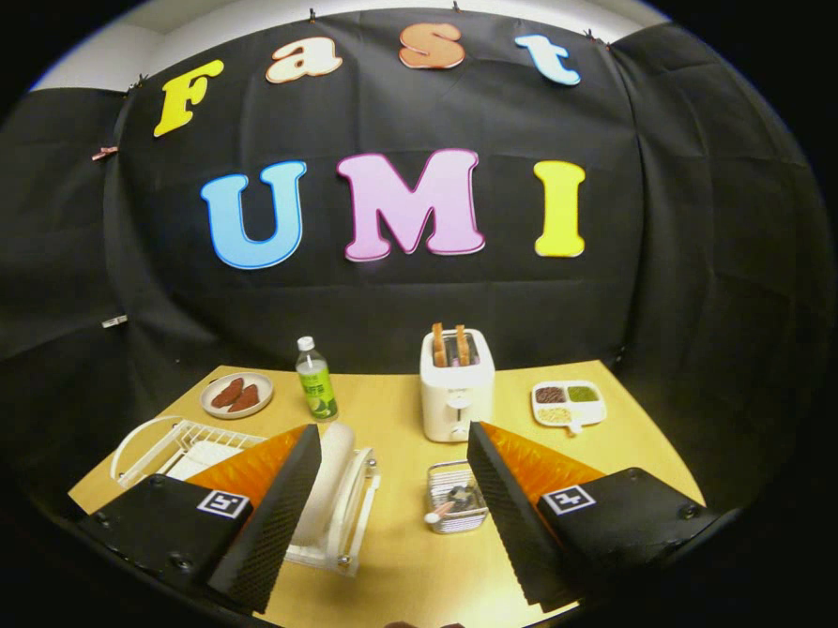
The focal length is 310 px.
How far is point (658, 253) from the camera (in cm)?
67.3
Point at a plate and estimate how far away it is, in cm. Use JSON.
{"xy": [254, 378], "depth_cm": 68.1}
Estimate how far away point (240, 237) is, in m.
0.712
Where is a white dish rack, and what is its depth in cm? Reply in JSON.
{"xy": [196, 446], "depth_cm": 43.5}
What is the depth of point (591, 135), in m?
0.638
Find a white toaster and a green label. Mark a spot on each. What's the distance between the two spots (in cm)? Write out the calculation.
White toaster: at (459, 385), depth ≈ 44.3 cm
Green label: at (317, 382), depth ≈ 52.4 cm
Offset across the image ≈ 23.8 cm
Depth offset = 52.4 - 44.3 = 8.1 cm
Distance = √(offset across the image² + depth offset²) = √(23.8² + 8.1²) = 25.1 cm
